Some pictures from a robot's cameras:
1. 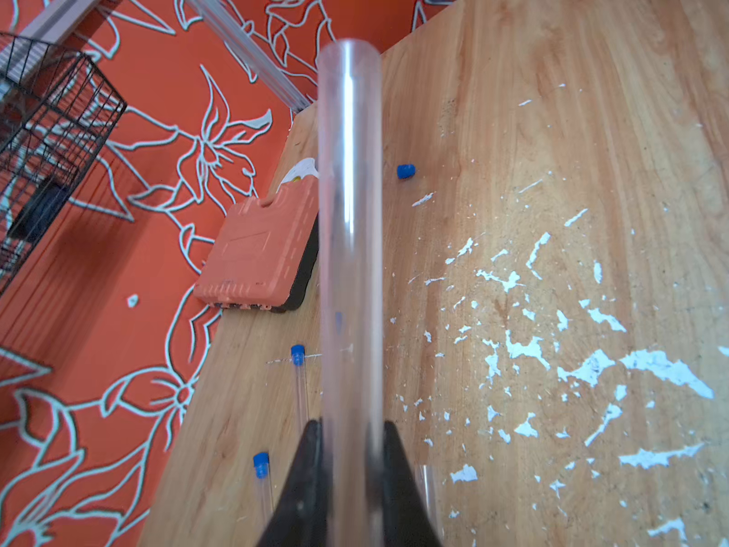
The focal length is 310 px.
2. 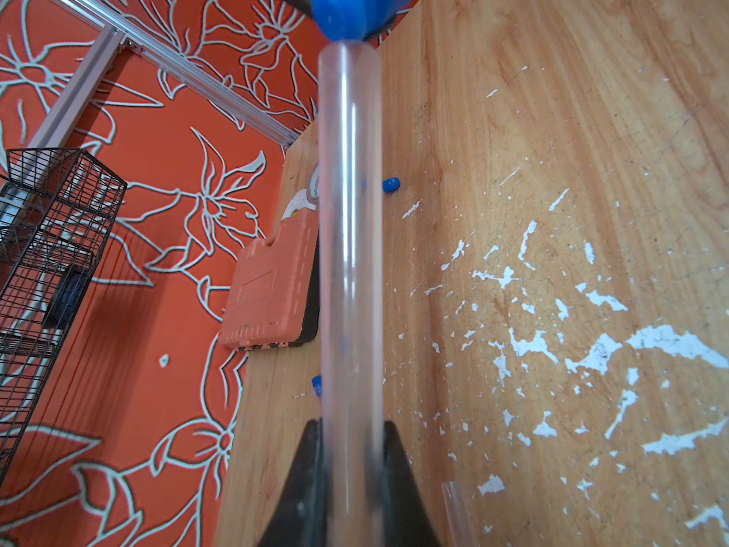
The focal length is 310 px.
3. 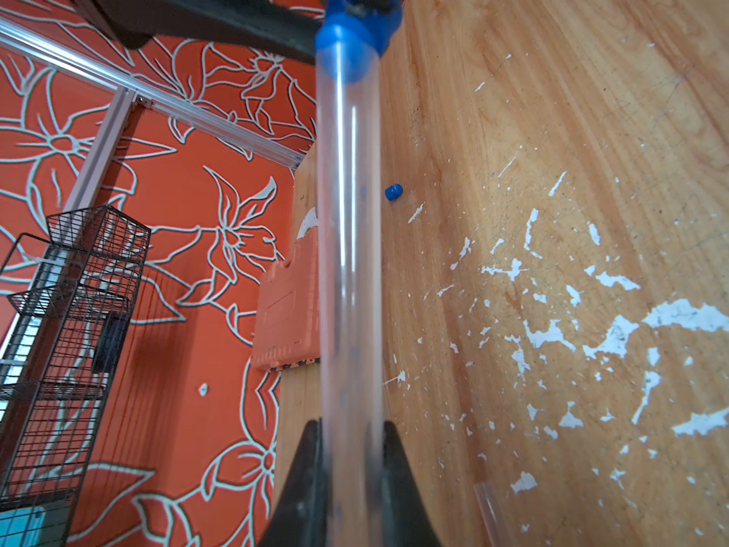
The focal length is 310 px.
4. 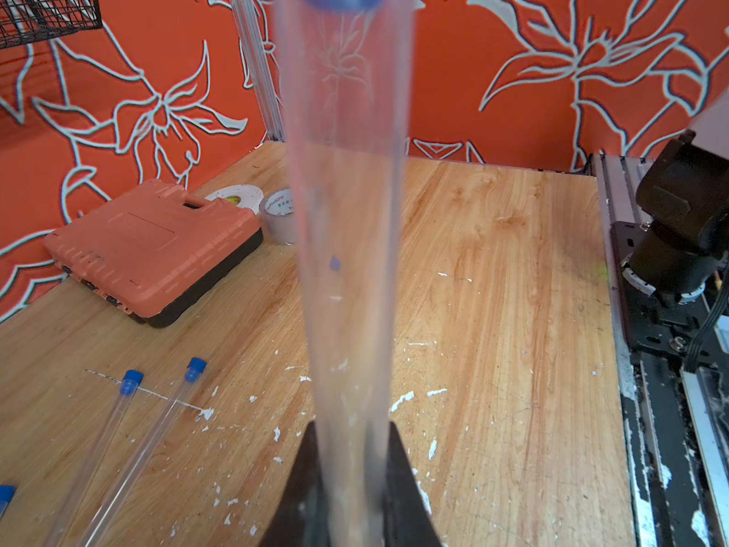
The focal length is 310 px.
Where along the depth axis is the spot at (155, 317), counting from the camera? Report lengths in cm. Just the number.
36

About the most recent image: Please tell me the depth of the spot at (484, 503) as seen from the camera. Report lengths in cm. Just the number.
24

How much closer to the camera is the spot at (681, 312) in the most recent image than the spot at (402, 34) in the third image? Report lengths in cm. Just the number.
17

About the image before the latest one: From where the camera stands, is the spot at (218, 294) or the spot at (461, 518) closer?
spot at (461, 518)

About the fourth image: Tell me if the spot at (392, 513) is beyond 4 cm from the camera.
yes

